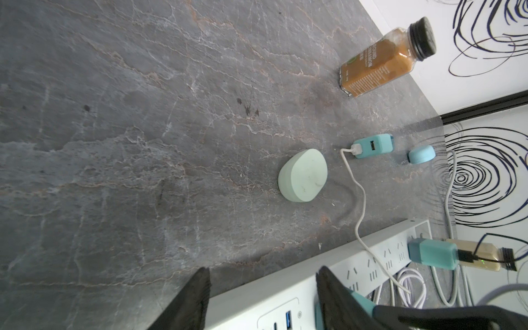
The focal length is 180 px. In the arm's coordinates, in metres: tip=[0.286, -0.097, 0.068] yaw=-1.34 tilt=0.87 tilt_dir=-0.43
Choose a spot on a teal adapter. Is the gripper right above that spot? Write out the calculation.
Teal adapter: pixel (431, 253)
Spot straight below the gripper: (215, 248)
Offset right in the picture ≈ 0.283 m
Offset up in the picture ≈ -0.030 m
Picture right, in the arm's axes = (cos(yaw), sin(yaw)) = (cos(-1.34), sin(-1.34)) = (0.229, -0.973)
Picture up, in the arm's axes = (-sin(yaw), cos(yaw)) = (0.973, 0.229)
Move = offset right * picture right + offset up * picture up = 0.283 * (0.229, -0.973) + (-0.030) * (0.973, 0.229) = (0.036, -0.282) m
Target = tip + move = (0.286, -0.097) + (0.036, -0.282) = (0.322, -0.379) m
Distance to move = sqrt(0.036^2 + (-0.282)^2) = 0.284 m
Lined up (within 0.02 m)? 0.284 >= 0.02, so no
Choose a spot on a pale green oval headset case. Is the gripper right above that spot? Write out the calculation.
Pale green oval headset case: pixel (302, 175)
Spot straight below the gripper: (215, 248)
Offset right in the picture ≈ 0.073 m
Offset up in the picture ≈ 0.056 m
Picture right, in the arm's axes = (cos(yaw), sin(yaw)) = (cos(-1.34), sin(-1.34)) = (0.229, -0.973)
Picture up, in the arm's axes = (-sin(yaw), cos(yaw)) = (0.973, 0.229)
Move = offset right * picture right + offset up * picture up = 0.073 * (0.229, -0.973) + 0.056 * (0.973, 0.229) = (0.071, -0.058) m
Target = tip + move = (0.286, -0.097) + (0.071, -0.058) = (0.357, -0.155) m
Distance to move = sqrt(0.071^2 + (-0.058)^2) = 0.092 m
Lined up (within 0.02 m)? 0.092 >= 0.02, so no
